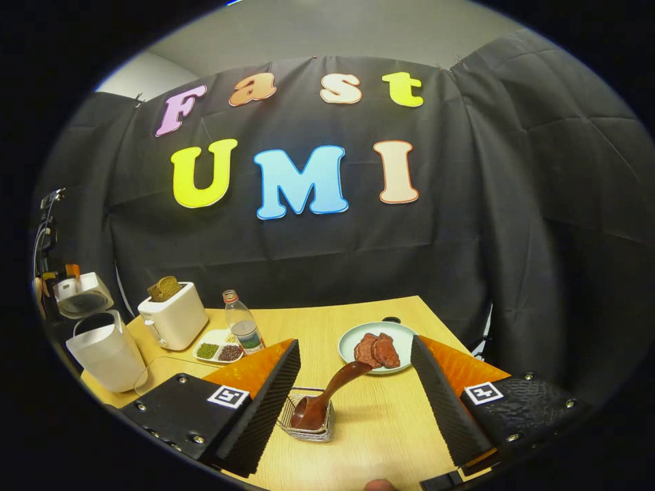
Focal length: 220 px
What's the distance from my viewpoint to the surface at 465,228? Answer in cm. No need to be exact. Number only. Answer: 78
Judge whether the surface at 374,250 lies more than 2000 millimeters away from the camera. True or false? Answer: False
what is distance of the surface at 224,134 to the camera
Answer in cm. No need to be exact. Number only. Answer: 77
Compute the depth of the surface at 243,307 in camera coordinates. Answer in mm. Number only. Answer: 431
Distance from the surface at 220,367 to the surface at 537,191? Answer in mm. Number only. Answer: 1179
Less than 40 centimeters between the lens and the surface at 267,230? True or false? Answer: False
